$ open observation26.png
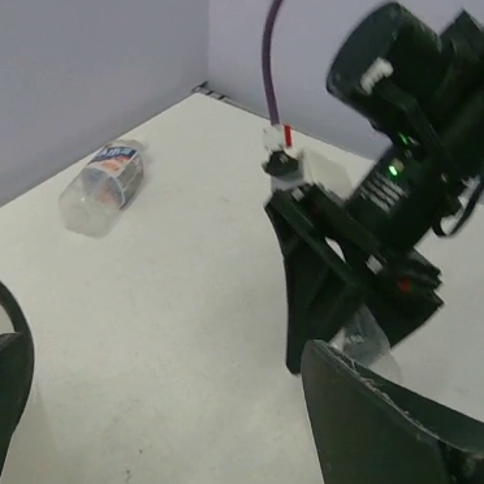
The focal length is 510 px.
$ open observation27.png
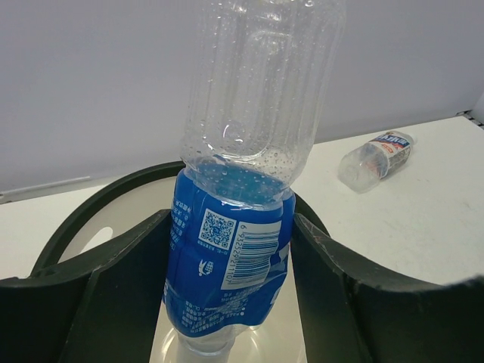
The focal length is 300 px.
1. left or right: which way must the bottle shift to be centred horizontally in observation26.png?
Right.
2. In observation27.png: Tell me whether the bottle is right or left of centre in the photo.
Right.
